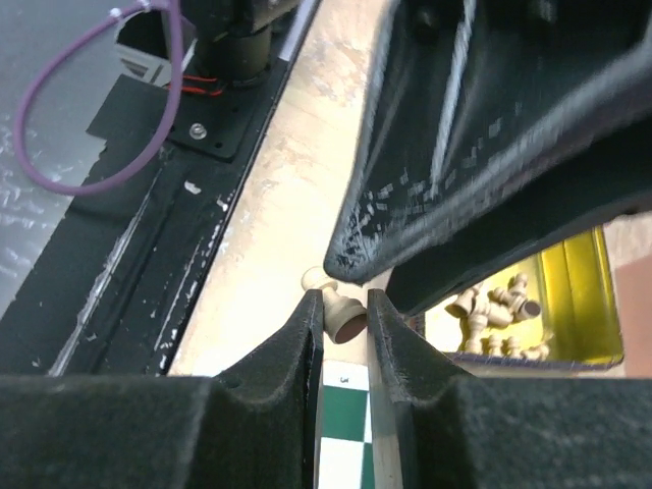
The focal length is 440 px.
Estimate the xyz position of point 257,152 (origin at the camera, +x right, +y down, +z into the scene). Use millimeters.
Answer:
(-61, -83, 403)

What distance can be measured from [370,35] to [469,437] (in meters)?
0.51

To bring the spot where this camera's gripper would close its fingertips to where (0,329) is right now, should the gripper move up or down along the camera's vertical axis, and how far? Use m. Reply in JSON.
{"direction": "down", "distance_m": 0.039}

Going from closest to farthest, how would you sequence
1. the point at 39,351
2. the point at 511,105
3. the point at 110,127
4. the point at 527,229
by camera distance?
1. the point at 511,105
2. the point at 527,229
3. the point at 39,351
4. the point at 110,127

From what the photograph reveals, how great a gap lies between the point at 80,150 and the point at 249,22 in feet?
0.55

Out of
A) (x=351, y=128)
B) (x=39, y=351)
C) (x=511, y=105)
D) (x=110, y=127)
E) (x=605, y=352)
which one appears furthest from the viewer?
(x=351, y=128)

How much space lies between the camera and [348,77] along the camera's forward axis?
453mm

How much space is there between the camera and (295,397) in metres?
0.06

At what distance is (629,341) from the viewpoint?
0.39 meters

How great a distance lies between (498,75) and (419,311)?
7.8 centimetres

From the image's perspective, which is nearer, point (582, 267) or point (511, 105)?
point (511, 105)

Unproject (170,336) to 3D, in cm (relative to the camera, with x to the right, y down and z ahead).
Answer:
(-11.2, 6.7, 32.6)

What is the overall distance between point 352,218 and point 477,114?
0.04 metres

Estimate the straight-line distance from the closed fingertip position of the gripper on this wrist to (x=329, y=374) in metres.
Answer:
0.20

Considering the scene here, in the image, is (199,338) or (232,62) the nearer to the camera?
(199,338)

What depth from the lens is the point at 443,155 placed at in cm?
10.5

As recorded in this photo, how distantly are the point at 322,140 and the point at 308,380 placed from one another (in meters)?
0.36

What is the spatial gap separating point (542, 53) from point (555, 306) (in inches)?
13.86

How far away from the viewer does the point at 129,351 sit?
12.47 inches

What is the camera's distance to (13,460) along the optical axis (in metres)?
0.03

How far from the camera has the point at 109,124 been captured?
14.73 inches

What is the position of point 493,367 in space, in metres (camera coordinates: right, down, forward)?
(0.127, 0.093, 0.326)

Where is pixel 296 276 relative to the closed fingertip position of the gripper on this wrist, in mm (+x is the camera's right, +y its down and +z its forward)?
(-30, 9, 215)

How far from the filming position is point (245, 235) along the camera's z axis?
1.212 ft

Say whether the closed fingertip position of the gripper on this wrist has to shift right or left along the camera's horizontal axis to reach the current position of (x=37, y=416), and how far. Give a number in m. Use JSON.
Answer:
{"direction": "left", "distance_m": 0.028}

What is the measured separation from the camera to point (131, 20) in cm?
41.3
